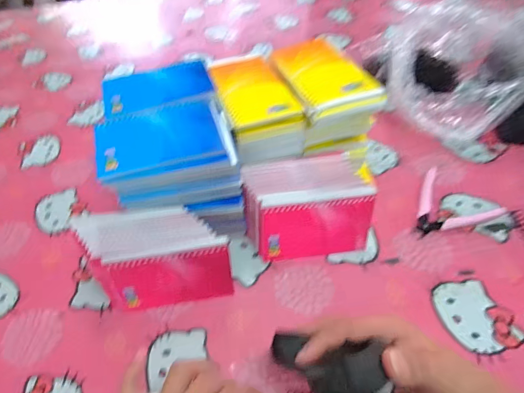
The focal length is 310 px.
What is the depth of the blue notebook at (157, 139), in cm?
32.7
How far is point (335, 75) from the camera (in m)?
0.364
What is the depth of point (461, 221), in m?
0.401
